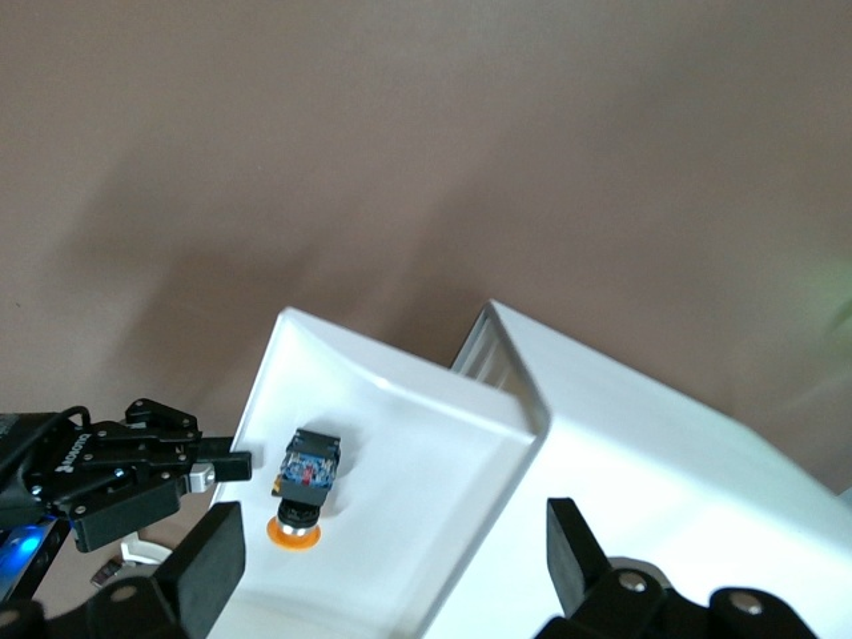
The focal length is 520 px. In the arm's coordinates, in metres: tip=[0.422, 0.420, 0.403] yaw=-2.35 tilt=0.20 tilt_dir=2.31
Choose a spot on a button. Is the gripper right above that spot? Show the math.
Button: pixel (304, 479)
Where the gripper would land: (418, 258)
Error right in the image ≈ -0.072 m
Error up in the image ≈ -0.095 m
Image right, in the arm's axes = (cos(yaw), sin(yaw)) = (cos(-2.35), sin(-2.35)) = (-0.703, -0.711)
Image up, in the arm's axes = (-sin(yaw), cos(yaw)) = (0.711, -0.703)
Move = error right × image right + error up × image up = -0.072 × (-0.703, -0.711) + (-0.095) × (0.711, -0.703) = (-0.017, 0.118) m
New position = tip + move = (0.422, 0.420) + (-0.017, 0.118) = (0.405, 0.538) m
Distance to move = √((-0.017)² + 0.118²) = 0.119 m
Lined up (within 0.02 m)? 0.119 ≥ 0.02, so no
